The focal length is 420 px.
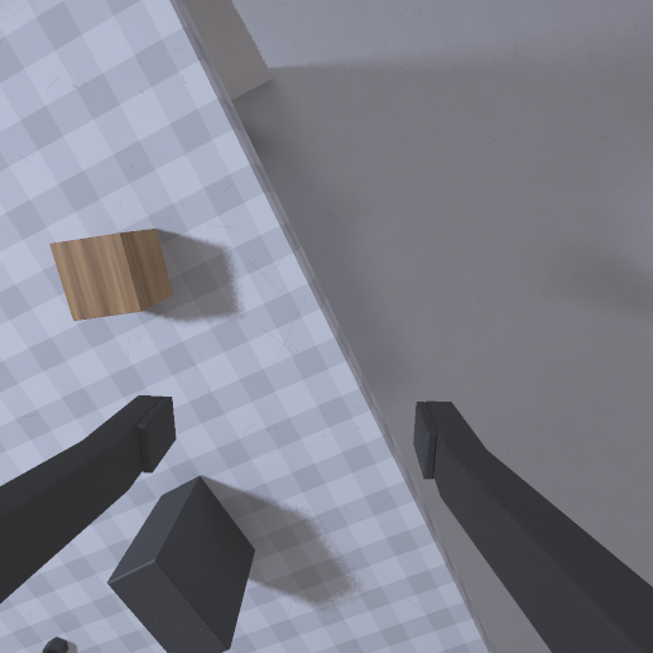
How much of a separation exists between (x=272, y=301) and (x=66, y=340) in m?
0.119

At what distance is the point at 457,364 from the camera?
952 millimetres

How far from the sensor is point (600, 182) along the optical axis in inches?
32.85

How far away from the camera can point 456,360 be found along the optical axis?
37.39 inches

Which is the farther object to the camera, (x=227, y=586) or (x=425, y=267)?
(x=425, y=267)

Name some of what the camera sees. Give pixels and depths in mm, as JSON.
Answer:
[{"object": "block", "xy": [113, 273], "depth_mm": 190}, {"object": "box", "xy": [186, 574], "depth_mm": 212}, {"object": "nut", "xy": [56, 649], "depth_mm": 295}]

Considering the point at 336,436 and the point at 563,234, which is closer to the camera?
the point at 336,436

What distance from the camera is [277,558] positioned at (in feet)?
0.907

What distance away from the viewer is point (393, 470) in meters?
0.255

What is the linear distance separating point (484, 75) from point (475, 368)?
596 mm

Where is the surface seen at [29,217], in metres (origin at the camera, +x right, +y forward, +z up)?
(-0.155, 0.222, 0.057)

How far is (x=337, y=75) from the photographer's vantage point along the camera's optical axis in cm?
80.0

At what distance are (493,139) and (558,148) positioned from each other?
0.431 ft

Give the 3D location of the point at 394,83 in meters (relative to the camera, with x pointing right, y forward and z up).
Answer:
(0.131, 0.800, 0.466)

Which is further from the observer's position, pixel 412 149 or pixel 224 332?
pixel 412 149

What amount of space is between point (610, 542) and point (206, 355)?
4.116ft

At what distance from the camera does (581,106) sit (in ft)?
2.618

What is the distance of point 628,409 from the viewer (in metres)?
0.967
